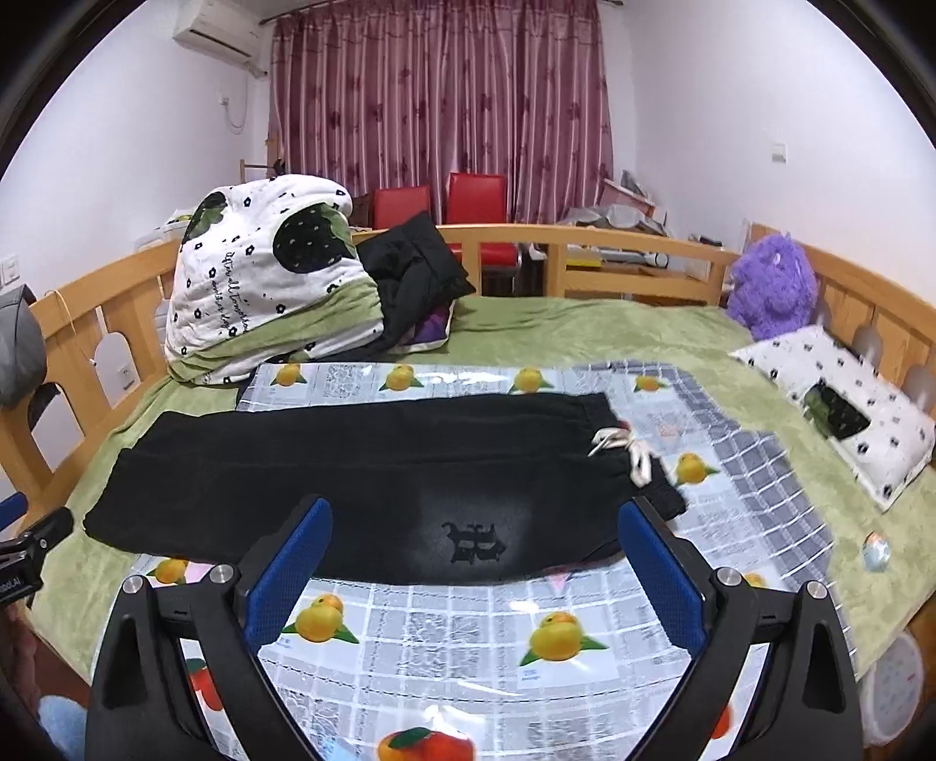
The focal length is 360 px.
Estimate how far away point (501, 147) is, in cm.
193.6
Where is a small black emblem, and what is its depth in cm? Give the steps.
Position in the image: (474, 542)
Opposite edges: (452, 543), (507, 546)
Size in pixels = √((507 − 452)² + (546 − 543)²) = 55 px
Real size ≈ 6.1 cm
Distance from the camera = focal length × real size / size in pixels = 360 × 6.1 / 55 = 39.9 cm
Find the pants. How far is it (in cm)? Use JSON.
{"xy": [363, 475], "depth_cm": 46.5}
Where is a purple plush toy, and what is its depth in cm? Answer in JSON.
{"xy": [773, 287], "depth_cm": 83.2}
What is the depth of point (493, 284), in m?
1.853
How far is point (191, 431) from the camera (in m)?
0.555
